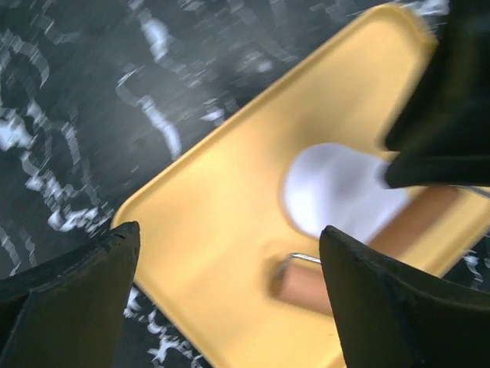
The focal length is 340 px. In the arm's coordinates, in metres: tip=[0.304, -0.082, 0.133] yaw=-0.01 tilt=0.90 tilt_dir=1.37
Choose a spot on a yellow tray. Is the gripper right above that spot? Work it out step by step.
Yellow tray: pixel (219, 233)
Where the gripper would land: (194, 213)
Gap right in the image ≈ 0.019 m
Gap up in the image ≈ -0.016 m
Image right, in the arm's axes = (cos(yaw), sin(yaw)) = (cos(-0.01), sin(-0.01)) = (1.000, -0.010)
Image up, in the arm's axes = (-sin(yaw), cos(yaw)) = (0.010, 1.000)
Move = gap right · image right + gap up · image up = 0.019 · (1.000, -0.010) + (-0.016) · (0.010, 1.000) = (0.019, -0.016) m
New position = tip + move = (0.304, -0.082) + (0.019, -0.016) = (0.323, -0.098) m
Distance to move = √(0.019² + (-0.016)²) = 0.025 m
Lined up (within 0.02 m)? 0.025 ≥ 0.02, so no
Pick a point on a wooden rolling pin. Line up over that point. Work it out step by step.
Wooden rolling pin: pixel (297, 284)
Where the gripper would land: (194, 213)
Gap right in the image ≈ 0.073 m
Gap up in the image ≈ -0.052 m
Image right, in the arm's axes = (cos(yaw), sin(yaw)) = (cos(-0.01), sin(-0.01)) = (1.000, -0.010)
Image up, in the arm's axes = (-sin(yaw), cos(yaw)) = (0.010, 1.000)
Move = gap right · image right + gap up · image up = 0.073 · (1.000, -0.010) + (-0.052) · (0.010, 1.000) = (0.072, -0.053) m
New position = tip + move = (0.304, -0.082) + (0.072, -0.053) = (0.376, -0.135) m
Distance to move = √(0.072² + (-0.053)²) = 0.089 m
Lined up before the move (within 0.02 m)? 0.089 ≥ 0.02, so no
